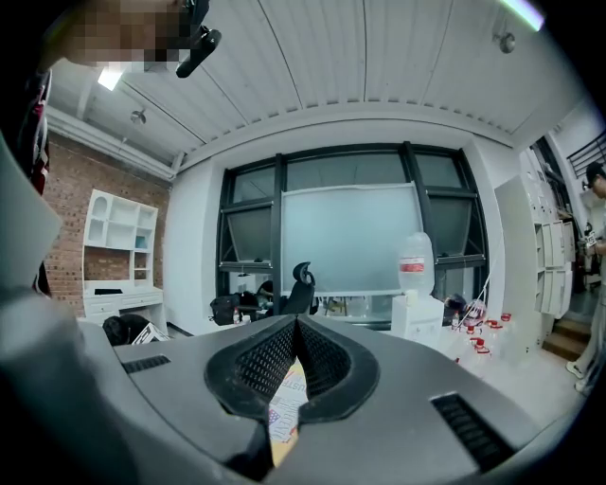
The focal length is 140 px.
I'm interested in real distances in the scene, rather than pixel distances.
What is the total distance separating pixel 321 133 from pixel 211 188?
1.565 m

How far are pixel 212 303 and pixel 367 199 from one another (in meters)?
2.209

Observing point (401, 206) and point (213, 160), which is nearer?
point (401, 206)

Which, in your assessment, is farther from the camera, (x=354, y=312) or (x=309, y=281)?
(x=354, y=312)

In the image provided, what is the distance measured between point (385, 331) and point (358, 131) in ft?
7.158

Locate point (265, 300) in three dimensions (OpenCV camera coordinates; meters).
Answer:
(-0.449, 0.728, 1.739)

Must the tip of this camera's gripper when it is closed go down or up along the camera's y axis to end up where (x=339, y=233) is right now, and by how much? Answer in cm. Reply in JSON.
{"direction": "up", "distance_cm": 16.6}

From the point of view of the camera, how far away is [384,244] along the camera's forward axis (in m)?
1.384

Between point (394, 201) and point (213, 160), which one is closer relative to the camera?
point (394, 201)

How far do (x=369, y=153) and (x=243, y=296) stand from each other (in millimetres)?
2417

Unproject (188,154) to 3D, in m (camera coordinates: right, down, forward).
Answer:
(-1.808, -1.444, 1.747)

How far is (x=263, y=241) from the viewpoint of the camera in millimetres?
1838

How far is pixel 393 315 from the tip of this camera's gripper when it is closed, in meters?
1.244

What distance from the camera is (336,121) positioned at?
1.267 meters

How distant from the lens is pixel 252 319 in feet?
4.093

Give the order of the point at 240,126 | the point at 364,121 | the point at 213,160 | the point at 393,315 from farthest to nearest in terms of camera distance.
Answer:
the point at 213,160 → the point at 240,126 → the point at 364,121 → the point at 393,315

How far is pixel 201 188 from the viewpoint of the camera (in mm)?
1694

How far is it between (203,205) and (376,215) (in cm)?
212.3

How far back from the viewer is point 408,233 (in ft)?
4.350

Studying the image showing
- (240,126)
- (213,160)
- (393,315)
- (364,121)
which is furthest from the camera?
(213,160)

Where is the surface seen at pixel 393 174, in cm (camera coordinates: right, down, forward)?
(114.5, -85.5, 149.1)

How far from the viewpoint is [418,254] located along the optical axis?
0.800 m

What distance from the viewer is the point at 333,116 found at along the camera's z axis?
4.031ft

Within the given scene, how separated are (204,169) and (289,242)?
66.56 inches

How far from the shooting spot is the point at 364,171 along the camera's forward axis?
62.23 inches

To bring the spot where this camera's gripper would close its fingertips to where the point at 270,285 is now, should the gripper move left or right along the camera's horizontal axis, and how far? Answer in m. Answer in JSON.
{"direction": "left", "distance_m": 0.372}

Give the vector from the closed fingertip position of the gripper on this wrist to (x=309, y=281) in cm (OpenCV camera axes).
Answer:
(7.3, 24.2, 98.8)
